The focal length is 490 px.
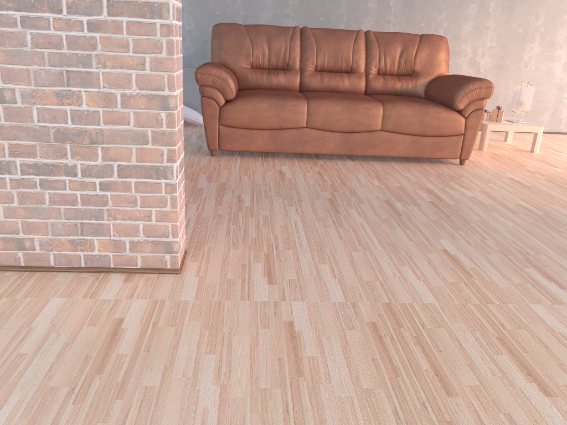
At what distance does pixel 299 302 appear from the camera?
1.68 m

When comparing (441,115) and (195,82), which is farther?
(195,82)

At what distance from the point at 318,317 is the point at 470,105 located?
104 inches

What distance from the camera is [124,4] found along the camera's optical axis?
153 centimetres

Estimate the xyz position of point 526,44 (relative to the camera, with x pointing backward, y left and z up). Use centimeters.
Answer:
(-522, -258, 179)

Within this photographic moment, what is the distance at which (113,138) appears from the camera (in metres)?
1.66

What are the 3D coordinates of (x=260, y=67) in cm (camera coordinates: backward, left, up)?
(-415, 19, 123)

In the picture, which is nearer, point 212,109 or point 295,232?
point 295,232

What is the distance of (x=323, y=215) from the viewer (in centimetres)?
255

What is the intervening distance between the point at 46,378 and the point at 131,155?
758 millimetres

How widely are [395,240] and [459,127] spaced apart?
178cm

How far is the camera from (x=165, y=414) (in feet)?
3.80

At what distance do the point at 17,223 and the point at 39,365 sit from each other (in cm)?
64

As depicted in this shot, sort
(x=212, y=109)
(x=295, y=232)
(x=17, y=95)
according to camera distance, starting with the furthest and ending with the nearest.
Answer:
(x=212, y=109), (x=295, y=232), (x=17, y=95)

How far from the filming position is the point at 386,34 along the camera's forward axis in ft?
13.9

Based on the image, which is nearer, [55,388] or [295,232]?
[55,388]

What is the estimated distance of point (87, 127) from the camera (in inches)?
64.7

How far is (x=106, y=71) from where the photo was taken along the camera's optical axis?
5.21 feet

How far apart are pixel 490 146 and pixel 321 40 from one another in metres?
1.90

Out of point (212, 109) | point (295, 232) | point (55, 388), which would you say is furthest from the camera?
point (212, 109)

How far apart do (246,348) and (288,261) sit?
622 millimetres

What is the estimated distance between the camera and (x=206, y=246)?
2.09m

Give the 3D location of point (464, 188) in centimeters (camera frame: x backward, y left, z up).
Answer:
(-318, -118, 16)
